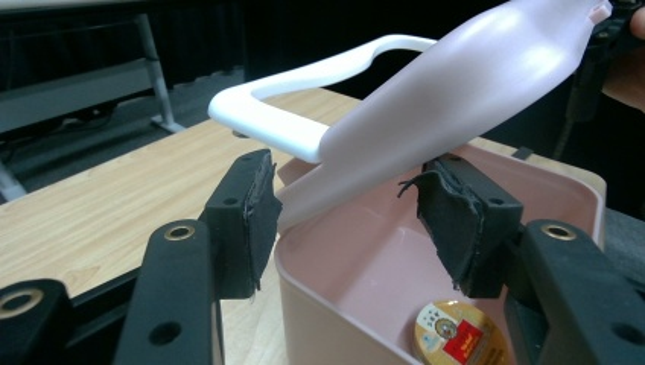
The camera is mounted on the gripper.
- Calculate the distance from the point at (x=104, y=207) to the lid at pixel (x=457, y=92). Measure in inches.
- approx. 17.1 inches
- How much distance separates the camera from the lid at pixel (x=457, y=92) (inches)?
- approx. 3.8 inches
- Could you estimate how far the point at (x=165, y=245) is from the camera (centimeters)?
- approx. 6.7 centimeters
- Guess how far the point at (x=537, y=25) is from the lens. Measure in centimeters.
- approx. 9.3 centimeters
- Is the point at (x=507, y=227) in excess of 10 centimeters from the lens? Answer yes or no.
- no
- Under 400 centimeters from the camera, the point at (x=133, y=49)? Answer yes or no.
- yes
